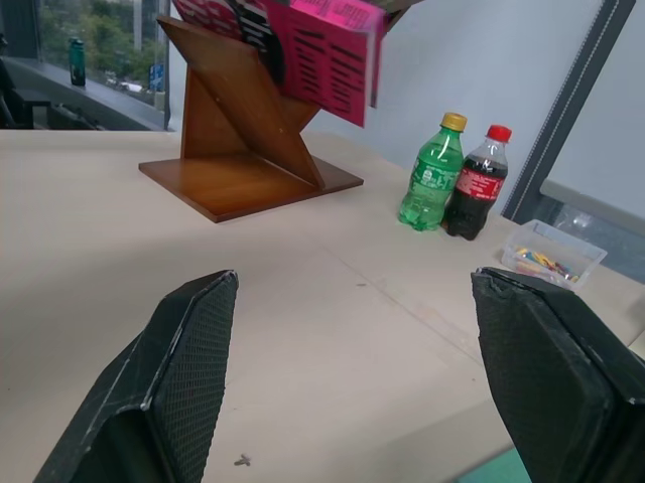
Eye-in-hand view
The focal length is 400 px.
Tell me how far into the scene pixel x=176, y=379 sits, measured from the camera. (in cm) Its depth is about 6.5 cm.
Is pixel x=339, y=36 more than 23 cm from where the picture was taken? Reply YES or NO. YES
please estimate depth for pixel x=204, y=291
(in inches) 3.3 in.
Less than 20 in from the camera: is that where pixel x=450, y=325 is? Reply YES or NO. YES
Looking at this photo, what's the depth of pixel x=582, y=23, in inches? Roughly 28.8 in.
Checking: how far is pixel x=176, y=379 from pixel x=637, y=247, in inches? Best guess: 36.5 in.
